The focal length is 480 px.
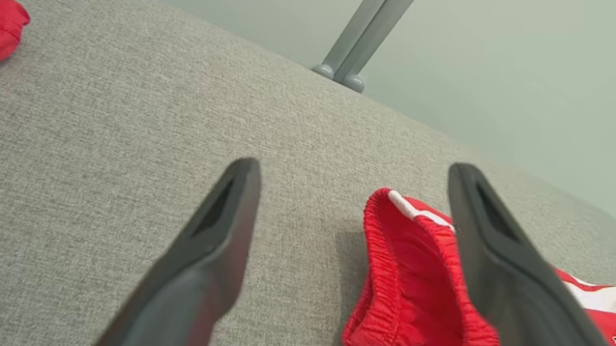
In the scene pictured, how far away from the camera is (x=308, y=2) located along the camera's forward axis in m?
0.641

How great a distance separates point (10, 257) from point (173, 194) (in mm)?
72

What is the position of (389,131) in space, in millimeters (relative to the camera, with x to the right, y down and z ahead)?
(67, -34, 385)

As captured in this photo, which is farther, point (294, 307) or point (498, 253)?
point (294, 307)

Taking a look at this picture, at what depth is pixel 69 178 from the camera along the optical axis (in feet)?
0.667

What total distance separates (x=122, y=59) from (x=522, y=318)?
0.852 feet

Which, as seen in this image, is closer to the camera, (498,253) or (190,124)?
(498,253)

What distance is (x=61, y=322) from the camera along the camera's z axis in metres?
0.167

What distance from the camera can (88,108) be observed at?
0.234 meters

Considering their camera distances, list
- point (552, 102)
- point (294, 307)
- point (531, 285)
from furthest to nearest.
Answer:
point (552, 102)
point (294, 307)
point (531, 285)

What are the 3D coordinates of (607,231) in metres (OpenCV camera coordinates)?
(0.350, 0.069, 0.531)

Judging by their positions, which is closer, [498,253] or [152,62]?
[498,253]

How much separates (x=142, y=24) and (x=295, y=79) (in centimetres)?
11.6

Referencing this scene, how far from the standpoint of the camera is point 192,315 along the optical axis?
7.7 cm

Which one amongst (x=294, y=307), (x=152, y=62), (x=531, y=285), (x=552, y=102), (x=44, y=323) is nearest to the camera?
(x=531, y=285)

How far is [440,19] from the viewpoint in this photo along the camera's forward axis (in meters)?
0.677

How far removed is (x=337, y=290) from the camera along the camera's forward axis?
241 mm

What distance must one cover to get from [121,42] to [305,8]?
0.406 metres

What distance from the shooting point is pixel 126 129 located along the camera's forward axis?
9.42 inches

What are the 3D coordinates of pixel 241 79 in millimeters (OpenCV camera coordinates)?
(-46, -65, 328)

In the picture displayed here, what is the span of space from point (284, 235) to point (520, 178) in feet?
1.084

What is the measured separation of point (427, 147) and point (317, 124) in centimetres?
12.2

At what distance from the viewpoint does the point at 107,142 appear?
0.227 m
